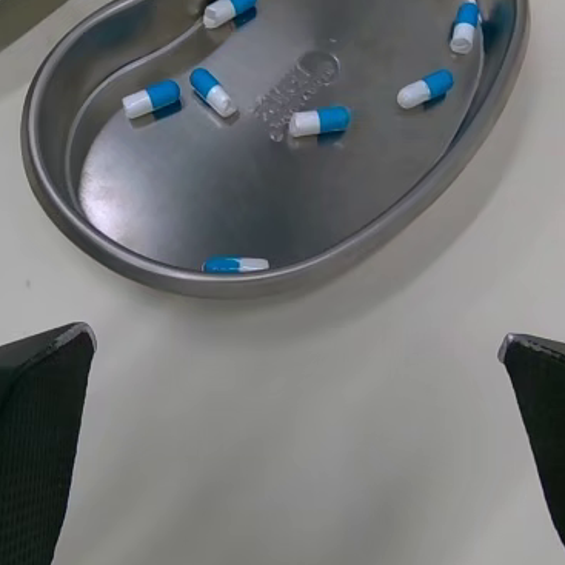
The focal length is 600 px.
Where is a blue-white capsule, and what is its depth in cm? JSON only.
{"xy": [157, 96], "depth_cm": 19.4}
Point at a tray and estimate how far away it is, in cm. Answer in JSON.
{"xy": [157, 196], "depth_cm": 18.9}
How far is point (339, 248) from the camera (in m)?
0.157
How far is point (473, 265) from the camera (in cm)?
18.6
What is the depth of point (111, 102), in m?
0.192
